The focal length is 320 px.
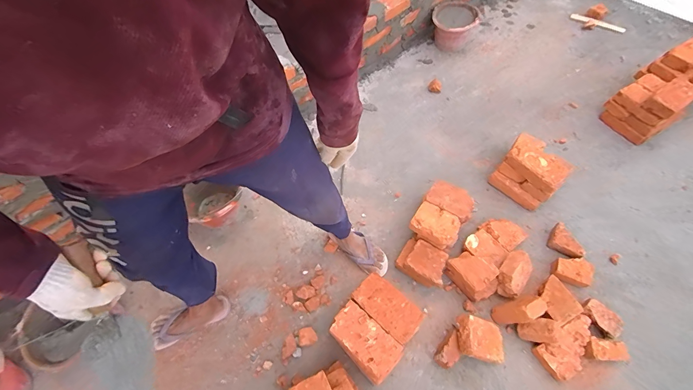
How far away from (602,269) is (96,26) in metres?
1.414

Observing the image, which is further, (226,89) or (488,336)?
(488,336)

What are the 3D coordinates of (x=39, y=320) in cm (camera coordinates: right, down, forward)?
(-86.8, 35.5, 90.2)

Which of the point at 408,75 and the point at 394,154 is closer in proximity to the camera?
the point at 394,154

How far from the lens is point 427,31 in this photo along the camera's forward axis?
5.712ft

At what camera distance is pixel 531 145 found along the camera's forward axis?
3.912 ft

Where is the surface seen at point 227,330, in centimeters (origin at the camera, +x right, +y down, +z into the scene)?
(-38.5, 43.9, 103.2)

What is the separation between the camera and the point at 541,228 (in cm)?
117.4

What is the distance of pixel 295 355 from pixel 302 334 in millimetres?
62

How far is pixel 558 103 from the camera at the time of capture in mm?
1534

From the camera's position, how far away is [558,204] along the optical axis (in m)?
1.233

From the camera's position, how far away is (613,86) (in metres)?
1.567

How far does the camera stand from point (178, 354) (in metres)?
0.984

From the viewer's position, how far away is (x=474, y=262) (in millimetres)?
1010

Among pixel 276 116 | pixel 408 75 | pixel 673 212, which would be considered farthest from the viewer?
pixel 408 75

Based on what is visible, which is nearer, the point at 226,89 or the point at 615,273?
the point at 226,89

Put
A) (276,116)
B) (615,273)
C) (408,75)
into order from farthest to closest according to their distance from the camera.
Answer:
(408,75) → (615,273) → (276,116)

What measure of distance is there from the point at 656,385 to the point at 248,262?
1314mm

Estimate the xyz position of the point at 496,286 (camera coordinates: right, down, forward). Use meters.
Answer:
(0.480, 0.293, 1.024)

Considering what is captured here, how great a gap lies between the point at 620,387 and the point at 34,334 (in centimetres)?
164.9

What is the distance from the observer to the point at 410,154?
55.65 inches

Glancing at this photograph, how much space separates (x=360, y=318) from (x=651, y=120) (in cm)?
137.9

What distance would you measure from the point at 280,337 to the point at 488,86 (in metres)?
1.505
